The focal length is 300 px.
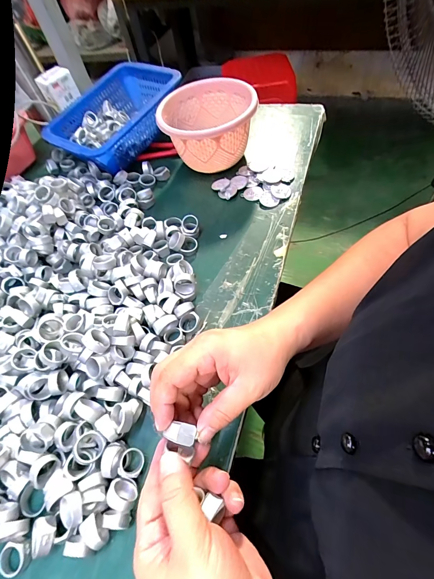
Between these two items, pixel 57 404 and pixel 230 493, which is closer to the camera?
pixel 230 493

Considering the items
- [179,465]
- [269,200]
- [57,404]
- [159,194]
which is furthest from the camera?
[159,194]

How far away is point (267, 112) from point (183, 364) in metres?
0.53

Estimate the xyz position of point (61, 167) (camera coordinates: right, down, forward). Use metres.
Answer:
(-0.282, -0.222, 0.538)

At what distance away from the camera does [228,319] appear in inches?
13.46

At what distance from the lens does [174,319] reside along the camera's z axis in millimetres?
332

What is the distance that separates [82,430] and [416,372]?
28.4cm

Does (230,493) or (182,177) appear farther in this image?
(182,177)

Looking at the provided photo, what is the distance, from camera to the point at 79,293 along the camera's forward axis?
36.5cm

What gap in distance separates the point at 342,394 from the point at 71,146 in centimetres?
48.7

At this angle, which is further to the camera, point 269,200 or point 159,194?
point 159,194

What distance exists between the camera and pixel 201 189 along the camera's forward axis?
1.526ft

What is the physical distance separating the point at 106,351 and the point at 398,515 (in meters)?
0.27

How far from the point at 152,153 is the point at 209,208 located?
18.4 centimetres

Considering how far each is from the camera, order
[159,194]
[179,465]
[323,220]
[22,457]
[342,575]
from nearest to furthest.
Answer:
[342,575] → [179,465] → [22,457] → [159,194] → [323,220]

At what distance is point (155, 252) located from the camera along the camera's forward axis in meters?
0.40

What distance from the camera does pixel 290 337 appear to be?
24.3 cm

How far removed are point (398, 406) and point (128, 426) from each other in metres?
0.23

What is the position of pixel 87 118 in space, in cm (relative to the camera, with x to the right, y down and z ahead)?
(-21.8, -29.0, 50.1)

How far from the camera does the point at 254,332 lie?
237mm

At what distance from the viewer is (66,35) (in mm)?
479

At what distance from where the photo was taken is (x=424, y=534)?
12.7cm

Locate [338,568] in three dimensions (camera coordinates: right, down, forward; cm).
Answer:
(6.4, 14.7, 15.6)
